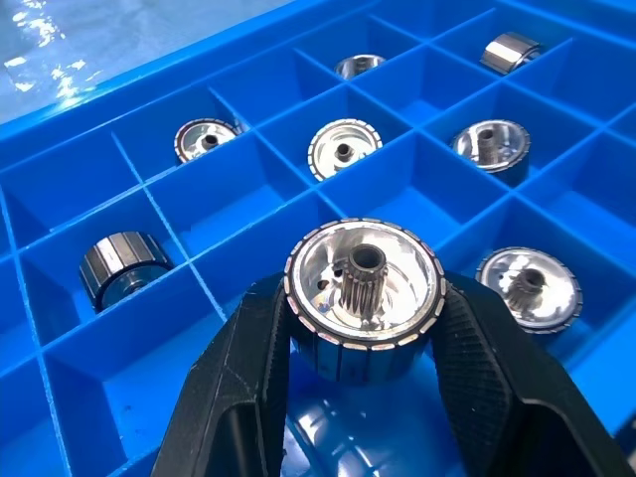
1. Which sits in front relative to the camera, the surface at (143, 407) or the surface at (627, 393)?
The surface at (627, 393).
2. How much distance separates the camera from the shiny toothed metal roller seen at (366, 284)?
3.2 inches.
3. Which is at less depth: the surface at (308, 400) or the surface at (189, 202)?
The surface at (308, 400).
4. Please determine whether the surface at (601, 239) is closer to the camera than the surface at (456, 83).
Yes.
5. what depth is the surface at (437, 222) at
7.2 inches.
